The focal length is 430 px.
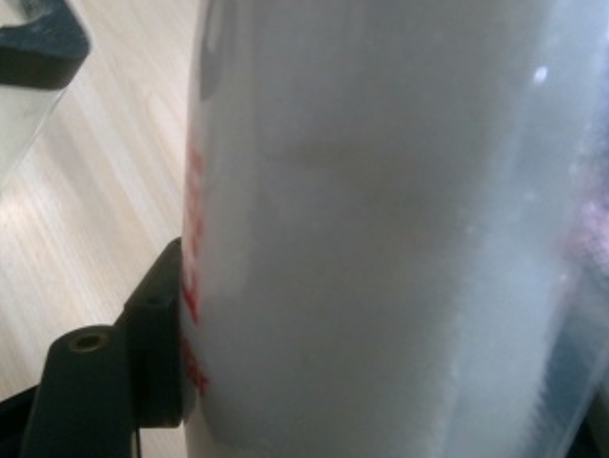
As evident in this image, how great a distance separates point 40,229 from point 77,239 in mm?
16

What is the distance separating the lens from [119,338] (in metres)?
0.071

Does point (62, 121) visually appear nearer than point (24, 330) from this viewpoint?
No

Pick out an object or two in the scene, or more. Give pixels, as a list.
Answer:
- white pouch [399,222]

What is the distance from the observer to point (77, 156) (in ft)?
0.693

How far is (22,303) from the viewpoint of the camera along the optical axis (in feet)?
0.516

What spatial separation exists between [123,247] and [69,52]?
0.349 feet

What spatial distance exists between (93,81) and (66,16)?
0.138 m

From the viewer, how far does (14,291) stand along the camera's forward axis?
0.157 metres

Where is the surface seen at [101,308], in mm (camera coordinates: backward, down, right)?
(-181, 35, -88)

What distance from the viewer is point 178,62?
0.331 metres

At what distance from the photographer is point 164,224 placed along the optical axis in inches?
9.20

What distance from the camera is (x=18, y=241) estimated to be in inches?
6.58

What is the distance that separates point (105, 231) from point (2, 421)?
148 millimetres

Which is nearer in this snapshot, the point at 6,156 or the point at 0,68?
the point at 0,68

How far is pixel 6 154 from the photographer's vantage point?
0.554 feet

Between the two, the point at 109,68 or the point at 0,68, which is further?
the point at 109,68

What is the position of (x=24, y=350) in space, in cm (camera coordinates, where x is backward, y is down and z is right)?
(-15.0, 4.4, -10.2)
